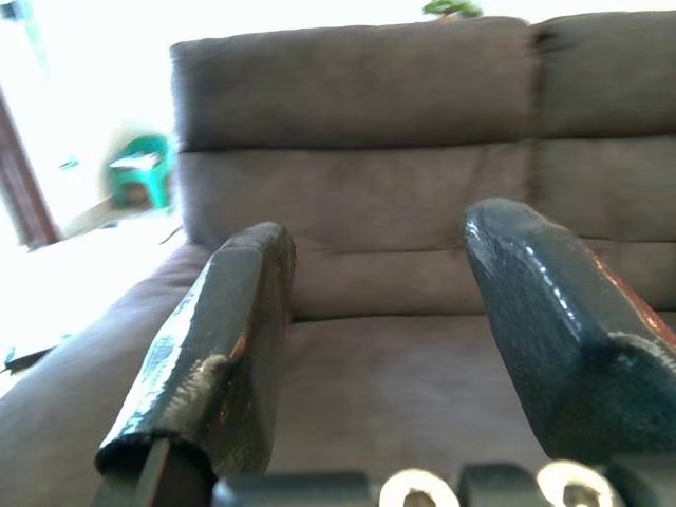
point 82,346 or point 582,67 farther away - Point 582,67
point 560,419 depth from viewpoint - 64 mm
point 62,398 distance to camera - 431 mm
